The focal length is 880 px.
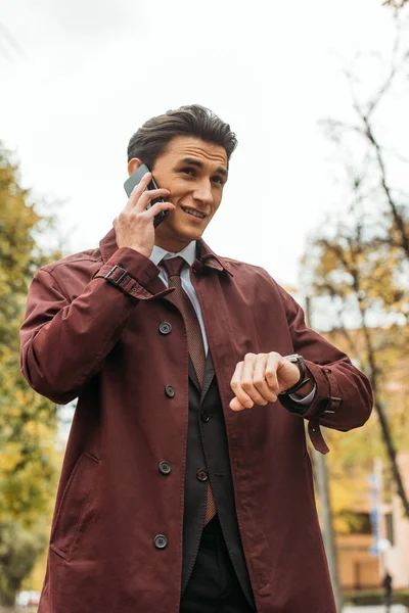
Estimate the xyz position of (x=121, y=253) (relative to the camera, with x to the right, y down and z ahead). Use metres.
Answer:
(-0.25, -0.16, 2.61)

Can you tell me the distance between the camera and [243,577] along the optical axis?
245 cm

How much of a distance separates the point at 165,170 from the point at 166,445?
0.95 meters

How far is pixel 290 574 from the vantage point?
8.24 ft

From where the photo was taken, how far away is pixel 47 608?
240 cm

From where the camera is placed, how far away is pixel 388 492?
3381 cm

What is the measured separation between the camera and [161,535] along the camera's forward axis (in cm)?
237

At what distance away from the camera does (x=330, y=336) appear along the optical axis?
59.8 ft

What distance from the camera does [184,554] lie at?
94.6 inches

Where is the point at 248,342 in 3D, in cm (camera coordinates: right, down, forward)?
(14, 12, 283)

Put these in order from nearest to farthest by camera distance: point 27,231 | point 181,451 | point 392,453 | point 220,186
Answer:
1. point 181,451
2. point 220,186
3. point 27,231
4. point 392,453

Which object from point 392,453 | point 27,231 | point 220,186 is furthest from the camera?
point 392,453

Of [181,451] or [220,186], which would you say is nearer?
[181,451]

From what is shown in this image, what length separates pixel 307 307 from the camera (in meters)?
18.4

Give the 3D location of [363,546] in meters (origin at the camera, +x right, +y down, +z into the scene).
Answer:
(10.84, 16.35, 60.00)

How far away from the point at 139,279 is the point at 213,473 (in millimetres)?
597

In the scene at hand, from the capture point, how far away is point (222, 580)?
95.3 inches

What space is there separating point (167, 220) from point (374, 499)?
1368 inches

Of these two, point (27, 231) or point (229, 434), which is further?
point (27, 231)

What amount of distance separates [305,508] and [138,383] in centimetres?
63

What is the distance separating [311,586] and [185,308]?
93 centimetres

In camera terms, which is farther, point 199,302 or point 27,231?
point 27,231

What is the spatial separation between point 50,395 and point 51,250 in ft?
38.6
